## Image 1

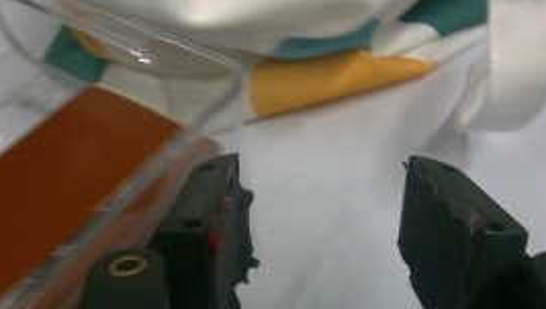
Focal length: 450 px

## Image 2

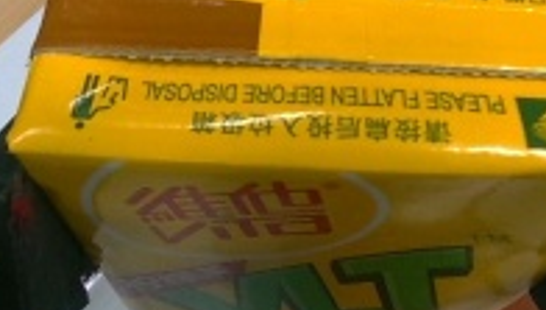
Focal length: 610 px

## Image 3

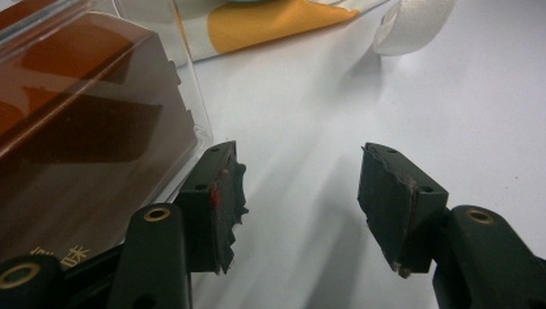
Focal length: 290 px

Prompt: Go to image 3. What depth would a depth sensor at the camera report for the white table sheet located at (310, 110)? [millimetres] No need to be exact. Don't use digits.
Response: One hundred forty-five millimetres.

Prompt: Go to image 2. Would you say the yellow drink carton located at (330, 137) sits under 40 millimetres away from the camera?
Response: No.

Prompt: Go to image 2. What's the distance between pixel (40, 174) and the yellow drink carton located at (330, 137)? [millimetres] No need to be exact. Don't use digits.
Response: Thirty-four millimetres.

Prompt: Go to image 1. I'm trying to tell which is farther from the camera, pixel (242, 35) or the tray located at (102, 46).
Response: The tray located at (102, 46).

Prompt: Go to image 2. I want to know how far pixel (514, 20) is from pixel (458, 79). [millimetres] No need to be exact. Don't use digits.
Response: Twelve millimetres.

